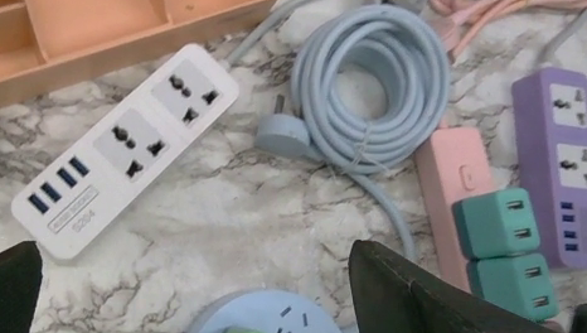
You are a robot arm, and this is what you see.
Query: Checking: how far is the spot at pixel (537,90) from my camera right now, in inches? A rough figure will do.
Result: 18
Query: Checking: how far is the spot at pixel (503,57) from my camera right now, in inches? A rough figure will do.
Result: 19
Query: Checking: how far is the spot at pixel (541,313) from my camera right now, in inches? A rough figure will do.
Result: 14
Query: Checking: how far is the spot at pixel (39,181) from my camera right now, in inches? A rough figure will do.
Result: 12
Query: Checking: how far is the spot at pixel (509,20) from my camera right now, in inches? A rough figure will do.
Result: 20
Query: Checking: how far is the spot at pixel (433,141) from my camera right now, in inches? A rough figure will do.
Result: 16
